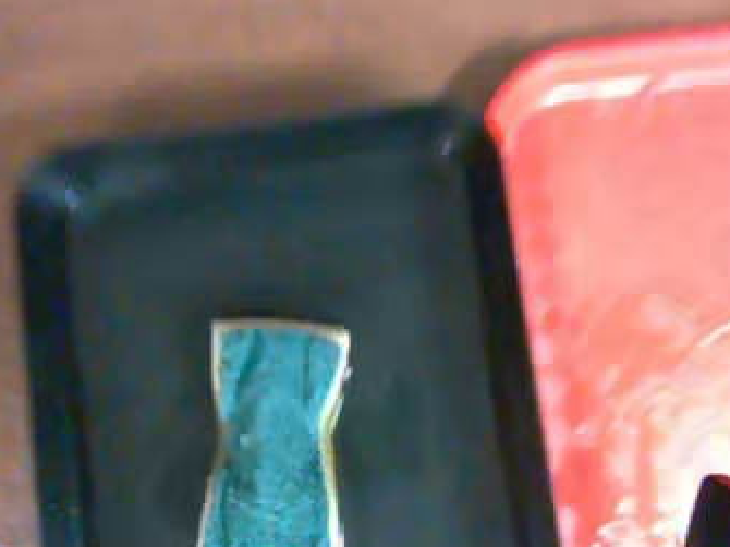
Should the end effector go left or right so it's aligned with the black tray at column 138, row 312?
left
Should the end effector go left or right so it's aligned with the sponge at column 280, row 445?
left
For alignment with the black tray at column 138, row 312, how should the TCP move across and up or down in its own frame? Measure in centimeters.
left by 8.8 centimeters and down by 7.7 centimeters
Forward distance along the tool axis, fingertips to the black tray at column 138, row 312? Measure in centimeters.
19.1 centimeters
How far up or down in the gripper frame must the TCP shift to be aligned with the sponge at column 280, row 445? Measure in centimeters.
down by 10.7 centimeters
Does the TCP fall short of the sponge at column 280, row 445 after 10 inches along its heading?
no
